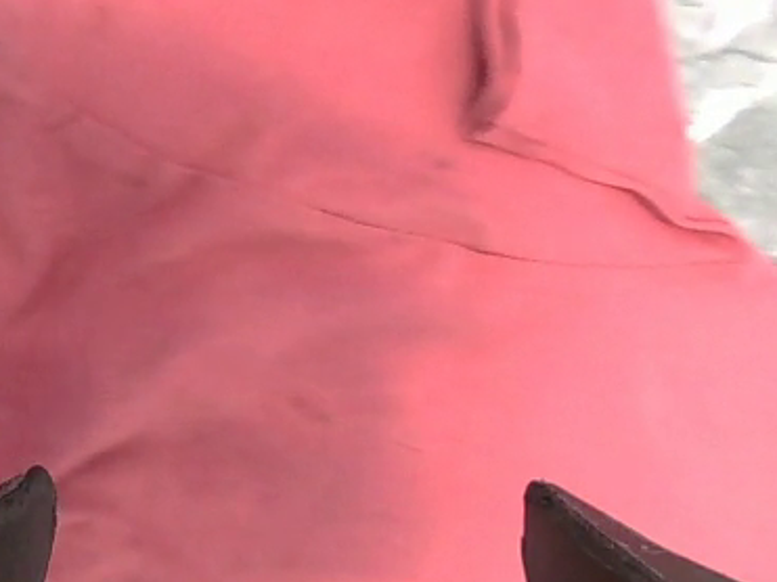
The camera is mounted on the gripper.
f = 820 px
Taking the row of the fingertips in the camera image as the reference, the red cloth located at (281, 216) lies above it.
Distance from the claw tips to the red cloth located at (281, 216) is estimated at 0.082 metres.
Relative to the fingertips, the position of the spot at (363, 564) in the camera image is lower.
